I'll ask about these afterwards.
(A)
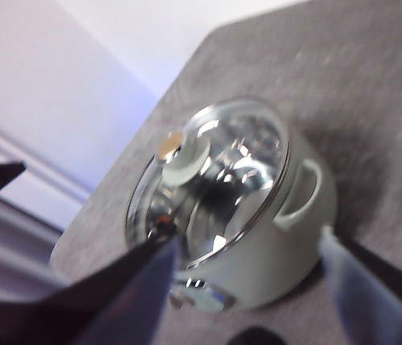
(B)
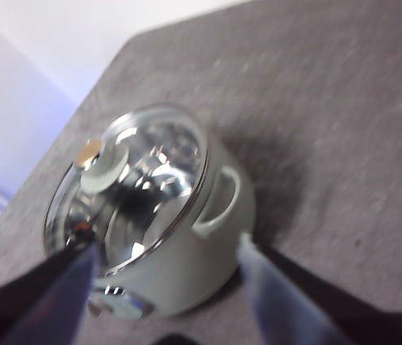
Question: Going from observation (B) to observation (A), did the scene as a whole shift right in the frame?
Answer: yes

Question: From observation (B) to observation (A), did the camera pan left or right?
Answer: left

